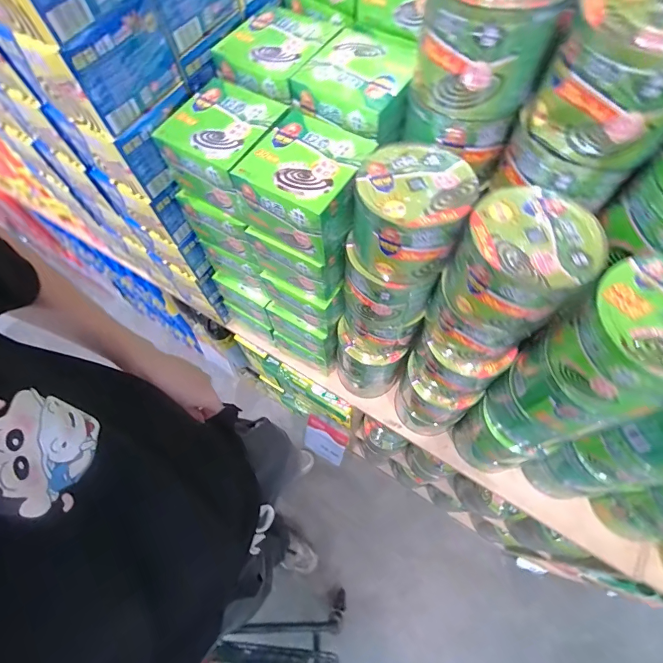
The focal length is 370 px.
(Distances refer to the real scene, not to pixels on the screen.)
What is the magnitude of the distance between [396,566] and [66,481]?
1358mm

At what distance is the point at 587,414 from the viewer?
43.0cm

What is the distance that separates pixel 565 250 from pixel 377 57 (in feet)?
1.183

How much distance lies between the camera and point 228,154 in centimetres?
48.0

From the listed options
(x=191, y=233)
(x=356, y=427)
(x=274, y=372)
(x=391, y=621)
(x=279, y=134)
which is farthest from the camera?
(x=391, y=621)

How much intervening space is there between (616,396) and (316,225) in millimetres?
364

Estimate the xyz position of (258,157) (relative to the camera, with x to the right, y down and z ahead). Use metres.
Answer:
(-0.091, -0.217, 0.466)

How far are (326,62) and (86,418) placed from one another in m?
0.509

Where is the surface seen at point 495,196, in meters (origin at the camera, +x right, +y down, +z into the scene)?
(0.184, -0.152, 0.419)

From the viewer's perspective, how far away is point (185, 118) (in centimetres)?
50.7

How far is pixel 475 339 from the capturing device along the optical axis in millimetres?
488

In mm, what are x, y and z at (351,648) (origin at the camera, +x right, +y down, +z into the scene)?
(64, 1008, 1188)

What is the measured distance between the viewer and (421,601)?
1239 mm

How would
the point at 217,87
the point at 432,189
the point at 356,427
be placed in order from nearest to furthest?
1. the point at 432,189
2. the point at 217,87
3. the point at 356,427

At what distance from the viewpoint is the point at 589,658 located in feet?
4.097

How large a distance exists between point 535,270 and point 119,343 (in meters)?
0.461

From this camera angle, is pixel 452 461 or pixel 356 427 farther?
pixel 356 427

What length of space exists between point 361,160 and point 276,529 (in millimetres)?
1022

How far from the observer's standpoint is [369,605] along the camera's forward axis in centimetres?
125.4

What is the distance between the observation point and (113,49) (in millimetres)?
420

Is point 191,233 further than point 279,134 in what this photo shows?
Yes

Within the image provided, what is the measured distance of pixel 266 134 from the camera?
48.6 centimetres

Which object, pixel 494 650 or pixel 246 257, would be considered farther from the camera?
pixel 494 650
